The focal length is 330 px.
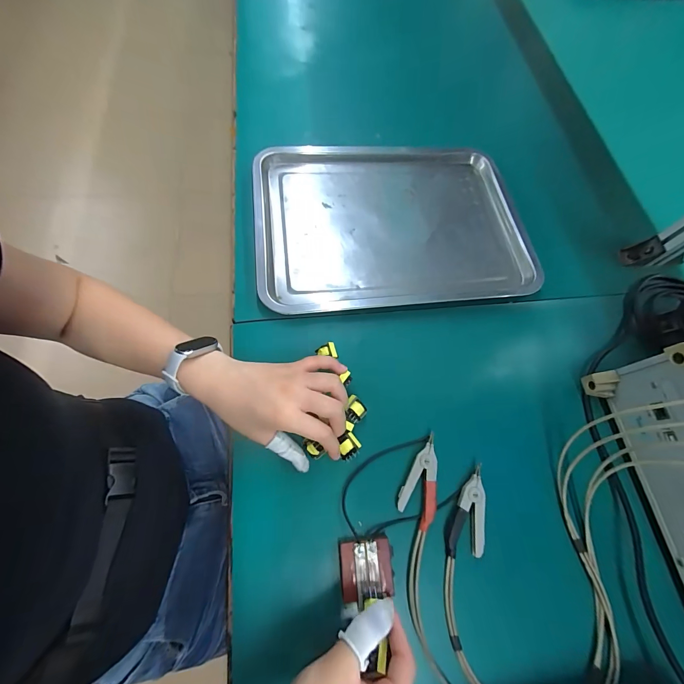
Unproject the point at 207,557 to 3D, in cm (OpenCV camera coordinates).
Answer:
(-17.0, 27.2, 41.8)

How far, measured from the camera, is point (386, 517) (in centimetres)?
34.3

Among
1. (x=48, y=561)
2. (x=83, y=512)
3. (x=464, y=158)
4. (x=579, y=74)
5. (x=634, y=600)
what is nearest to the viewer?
(x=48, y=561)

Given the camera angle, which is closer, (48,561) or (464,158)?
(48,561)

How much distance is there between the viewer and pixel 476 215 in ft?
1.681

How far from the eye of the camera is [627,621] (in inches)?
13.83

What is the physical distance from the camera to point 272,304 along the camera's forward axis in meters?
0.405

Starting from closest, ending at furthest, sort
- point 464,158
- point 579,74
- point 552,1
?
point 464,158 → point 552,1 → point 579,74

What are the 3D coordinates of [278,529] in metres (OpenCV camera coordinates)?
(-0.066, 0.193, 0.341)

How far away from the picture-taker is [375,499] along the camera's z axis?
0.351 meters

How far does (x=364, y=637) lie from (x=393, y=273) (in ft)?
1.251

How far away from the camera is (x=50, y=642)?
277mm

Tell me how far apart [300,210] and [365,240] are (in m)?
0.106

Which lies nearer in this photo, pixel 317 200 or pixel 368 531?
pixel 368 531

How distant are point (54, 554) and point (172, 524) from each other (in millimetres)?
112

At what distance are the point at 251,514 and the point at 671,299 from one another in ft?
2.010

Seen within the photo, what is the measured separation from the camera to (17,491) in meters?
0.285

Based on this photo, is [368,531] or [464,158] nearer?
[368,531]

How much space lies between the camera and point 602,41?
1.022 metres

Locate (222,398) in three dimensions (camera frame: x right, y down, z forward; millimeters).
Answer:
(-115, 54, 320)

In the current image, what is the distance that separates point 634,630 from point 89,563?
21.68 inches

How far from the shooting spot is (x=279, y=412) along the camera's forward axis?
308mm

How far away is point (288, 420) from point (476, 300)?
28.8 centimetres
